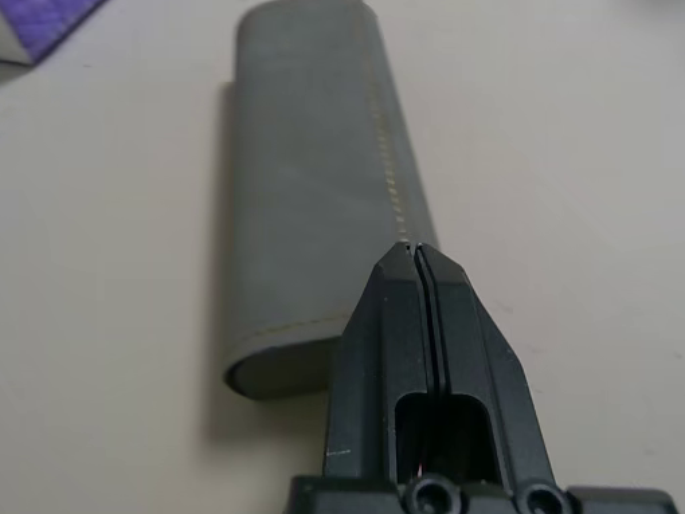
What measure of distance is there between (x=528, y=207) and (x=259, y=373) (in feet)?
0.357

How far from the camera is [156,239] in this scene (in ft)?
0.623

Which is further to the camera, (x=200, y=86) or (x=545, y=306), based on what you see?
(x=200, y=86)

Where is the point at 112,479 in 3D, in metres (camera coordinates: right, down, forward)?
(-0.061, 0.059, 0.145)

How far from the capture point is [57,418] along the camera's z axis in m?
0.157

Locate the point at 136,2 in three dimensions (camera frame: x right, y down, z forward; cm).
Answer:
(-11.2, -13.9, 28.6)

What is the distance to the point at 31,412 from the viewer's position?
0.158 m

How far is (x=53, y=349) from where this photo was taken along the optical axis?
16.9 cm

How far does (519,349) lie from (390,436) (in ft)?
0.296

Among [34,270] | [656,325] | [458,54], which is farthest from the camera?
[458,54]

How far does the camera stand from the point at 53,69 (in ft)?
0.841

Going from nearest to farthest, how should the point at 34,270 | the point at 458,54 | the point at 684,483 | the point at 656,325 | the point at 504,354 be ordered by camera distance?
1. the point at 504,354
2. the point at 684,483
3. the point at 656,325
4. the point at 34,270
5. the point at 458,54

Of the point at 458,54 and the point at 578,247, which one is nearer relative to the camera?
the point at 578,247

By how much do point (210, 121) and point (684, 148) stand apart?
7.39 inches

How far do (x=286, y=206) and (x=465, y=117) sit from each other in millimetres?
97

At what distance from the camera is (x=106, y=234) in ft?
0.636

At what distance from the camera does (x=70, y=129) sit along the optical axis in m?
0.229

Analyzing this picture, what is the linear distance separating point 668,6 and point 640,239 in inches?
5.78

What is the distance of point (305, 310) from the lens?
5.16 inches

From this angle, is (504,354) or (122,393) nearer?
(504,354)

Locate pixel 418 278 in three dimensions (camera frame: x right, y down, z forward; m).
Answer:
(0.016, 0.004, 0.110)

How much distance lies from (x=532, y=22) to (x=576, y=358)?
0.560 feet

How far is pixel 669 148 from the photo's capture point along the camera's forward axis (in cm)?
19.2
